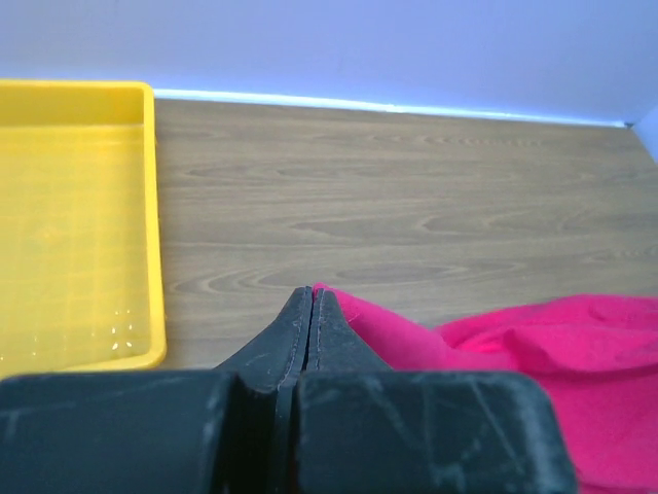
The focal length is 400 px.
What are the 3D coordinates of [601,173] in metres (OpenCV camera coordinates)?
(0.491, -0.144, 0.725)

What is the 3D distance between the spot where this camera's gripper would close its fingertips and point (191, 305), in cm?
32.9

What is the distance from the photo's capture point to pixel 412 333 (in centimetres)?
38.6

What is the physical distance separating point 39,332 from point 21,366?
34 mm

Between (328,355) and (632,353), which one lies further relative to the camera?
(632,353)

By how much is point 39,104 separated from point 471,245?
0.59m

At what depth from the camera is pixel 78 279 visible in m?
0.43

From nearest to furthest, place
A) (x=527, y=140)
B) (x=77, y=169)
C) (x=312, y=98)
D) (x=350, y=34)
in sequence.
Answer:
1. (x=77, y=169)
2. (x=350, y=34)
3. (x=312, y=98)
4. (x=527, y=140)

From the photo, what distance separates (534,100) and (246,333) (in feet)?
2.23

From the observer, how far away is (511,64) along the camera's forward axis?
67.1 centimetres

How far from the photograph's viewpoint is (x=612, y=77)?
0.73 meters

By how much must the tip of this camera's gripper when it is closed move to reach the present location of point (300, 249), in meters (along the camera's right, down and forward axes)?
(-0.033, -0.020, 0.357)

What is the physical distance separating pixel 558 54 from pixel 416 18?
0.904 feet

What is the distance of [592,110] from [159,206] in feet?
2.73

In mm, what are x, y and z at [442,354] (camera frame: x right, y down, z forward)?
(109, 100, 394)

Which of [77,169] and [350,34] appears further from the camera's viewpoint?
[350,34]

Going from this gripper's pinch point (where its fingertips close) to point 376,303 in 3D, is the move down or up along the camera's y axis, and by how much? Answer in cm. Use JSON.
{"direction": "down", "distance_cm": 4.5}

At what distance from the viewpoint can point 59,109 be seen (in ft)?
1.66

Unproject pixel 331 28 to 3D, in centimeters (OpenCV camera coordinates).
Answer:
(-0.1, -31.8, 56.6)

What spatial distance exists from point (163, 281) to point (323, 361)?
412 millimetres

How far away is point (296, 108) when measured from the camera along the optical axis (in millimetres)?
641

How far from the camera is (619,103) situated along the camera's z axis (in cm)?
79.4

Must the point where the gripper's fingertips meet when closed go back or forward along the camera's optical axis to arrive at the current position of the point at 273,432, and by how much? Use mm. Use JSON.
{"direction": "back", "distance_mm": 97}

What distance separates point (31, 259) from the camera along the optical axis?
42.7cm

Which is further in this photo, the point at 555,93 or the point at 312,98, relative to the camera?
the point at 555,93

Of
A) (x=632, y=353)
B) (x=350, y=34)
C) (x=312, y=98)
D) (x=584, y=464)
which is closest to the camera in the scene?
(x=584, y=464)

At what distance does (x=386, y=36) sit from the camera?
23.26 inches
